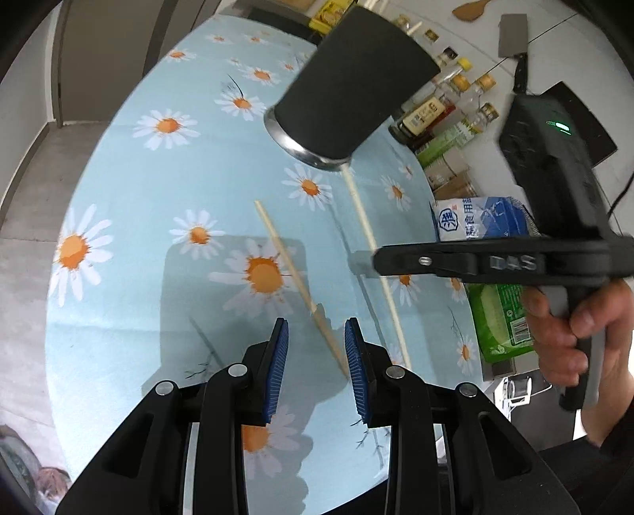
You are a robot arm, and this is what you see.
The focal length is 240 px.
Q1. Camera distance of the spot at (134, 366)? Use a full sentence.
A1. The spot at (134, 366) sits 9.8 centimeters from the camera.

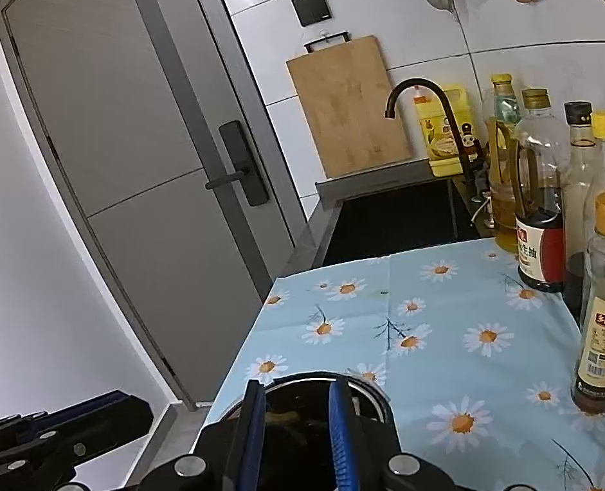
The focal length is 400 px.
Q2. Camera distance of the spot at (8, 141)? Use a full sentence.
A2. The spot at (8, 141) sits 122.3 centimeters from the camera.

